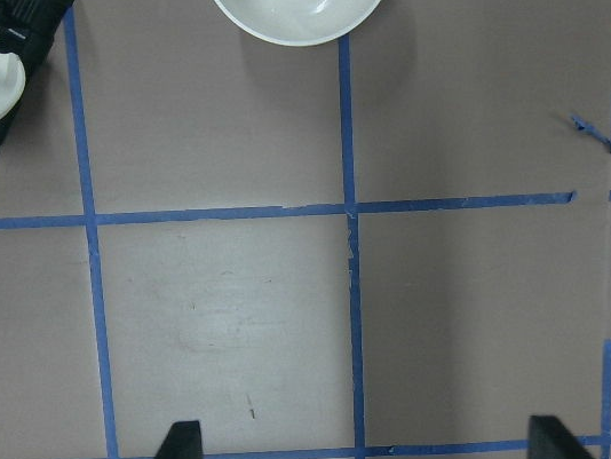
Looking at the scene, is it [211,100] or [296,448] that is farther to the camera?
[296,448]

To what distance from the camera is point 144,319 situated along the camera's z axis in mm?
502

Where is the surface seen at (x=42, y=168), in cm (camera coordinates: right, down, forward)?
(-23.7, -5.5, 48.7)

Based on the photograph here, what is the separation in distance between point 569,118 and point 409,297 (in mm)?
216

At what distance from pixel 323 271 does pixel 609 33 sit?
331 mm

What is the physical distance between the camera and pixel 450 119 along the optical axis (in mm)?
475

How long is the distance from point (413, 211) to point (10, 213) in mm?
368

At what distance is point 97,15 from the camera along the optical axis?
0.470m

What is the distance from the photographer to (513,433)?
0.509 meters

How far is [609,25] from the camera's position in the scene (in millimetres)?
462

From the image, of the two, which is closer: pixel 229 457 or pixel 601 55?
pixel 601 55

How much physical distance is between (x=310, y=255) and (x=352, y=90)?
153 mm

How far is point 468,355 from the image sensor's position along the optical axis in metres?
0.500

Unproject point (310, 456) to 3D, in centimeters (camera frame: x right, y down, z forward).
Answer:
(0.5, 22.2, 51.6)

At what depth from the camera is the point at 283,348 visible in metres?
0.503

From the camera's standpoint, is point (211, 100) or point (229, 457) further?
point (229, 457)

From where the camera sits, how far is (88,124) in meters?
0.481

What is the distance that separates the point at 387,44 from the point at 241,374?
1.090 ft

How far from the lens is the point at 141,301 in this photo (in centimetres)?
50.0

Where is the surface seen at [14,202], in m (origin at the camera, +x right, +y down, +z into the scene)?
(-0.265, -0.025, 0.491)

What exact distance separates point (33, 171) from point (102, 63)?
11.6cm
